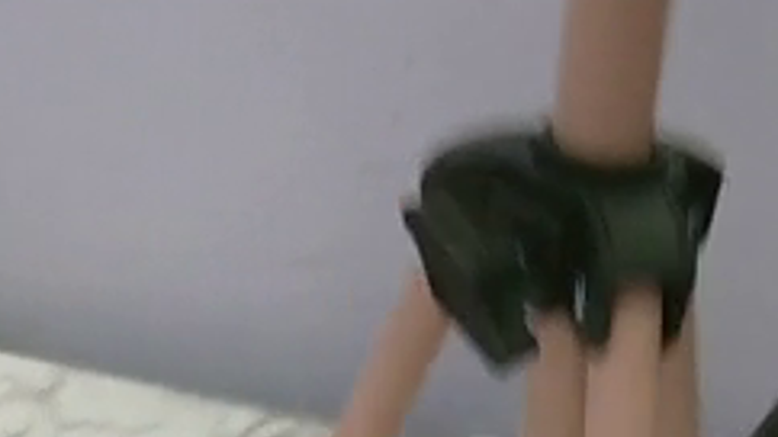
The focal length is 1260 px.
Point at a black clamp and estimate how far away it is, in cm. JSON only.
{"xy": [525, 232], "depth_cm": 23.1}
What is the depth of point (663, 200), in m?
0.232
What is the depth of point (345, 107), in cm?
64.7
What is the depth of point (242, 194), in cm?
68.6
